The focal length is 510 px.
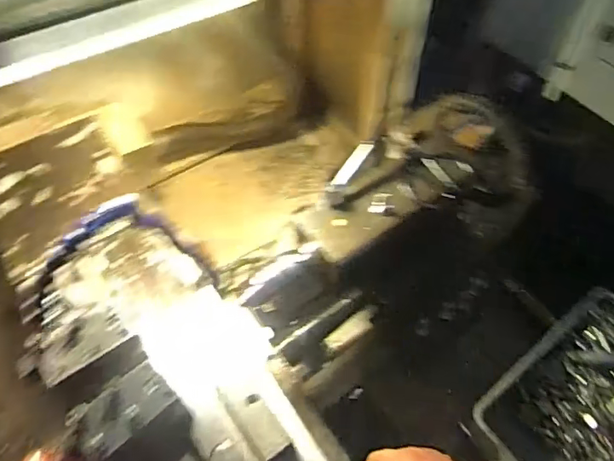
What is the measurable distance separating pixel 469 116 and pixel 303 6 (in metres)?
0.519

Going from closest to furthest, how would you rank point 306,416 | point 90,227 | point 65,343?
point 90,227
point 65,343
point 306,416

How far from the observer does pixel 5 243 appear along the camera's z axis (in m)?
0.847

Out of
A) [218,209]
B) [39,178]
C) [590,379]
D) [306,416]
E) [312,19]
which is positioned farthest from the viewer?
[218,209]

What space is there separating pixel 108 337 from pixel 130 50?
2.429ft

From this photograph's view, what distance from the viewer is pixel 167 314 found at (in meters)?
0.743

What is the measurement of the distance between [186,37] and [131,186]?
1.528ft

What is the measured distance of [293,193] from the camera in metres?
1.292

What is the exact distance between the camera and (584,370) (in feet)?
2.583

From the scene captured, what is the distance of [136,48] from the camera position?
3.786ft

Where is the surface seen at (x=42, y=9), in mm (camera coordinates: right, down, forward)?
(-228, -194, 466)

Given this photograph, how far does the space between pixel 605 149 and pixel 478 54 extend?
52.3 centimetres

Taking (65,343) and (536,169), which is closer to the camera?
(65,343)

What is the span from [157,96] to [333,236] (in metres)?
0.745

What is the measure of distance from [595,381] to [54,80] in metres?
1.145

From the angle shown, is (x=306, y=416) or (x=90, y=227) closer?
(x=90, y=227)

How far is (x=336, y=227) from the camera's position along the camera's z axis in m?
0.684

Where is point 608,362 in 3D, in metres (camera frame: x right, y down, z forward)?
(0.482, 0.211, 0.784)

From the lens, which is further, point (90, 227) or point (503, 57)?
point (503, 57)

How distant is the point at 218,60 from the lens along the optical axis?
1238 millimetres

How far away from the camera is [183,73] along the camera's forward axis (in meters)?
1.231

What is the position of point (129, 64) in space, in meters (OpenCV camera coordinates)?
(-0.387, -0.371, 1.167)

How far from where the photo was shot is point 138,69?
1182 millimetres
